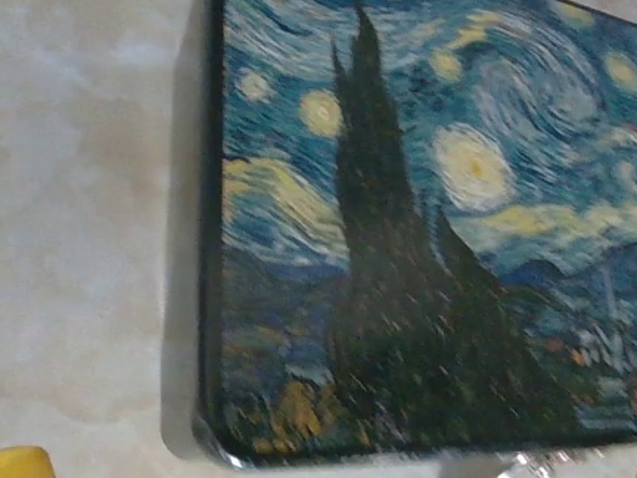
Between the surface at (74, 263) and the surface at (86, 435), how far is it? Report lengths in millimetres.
approximately 63 mm

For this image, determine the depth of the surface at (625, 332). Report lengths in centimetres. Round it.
approximately 19 cm

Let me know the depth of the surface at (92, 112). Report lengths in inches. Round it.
approximately 9 in

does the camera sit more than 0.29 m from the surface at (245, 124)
no

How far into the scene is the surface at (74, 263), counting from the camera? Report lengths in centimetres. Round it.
approximately 22 cm

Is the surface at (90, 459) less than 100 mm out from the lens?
no

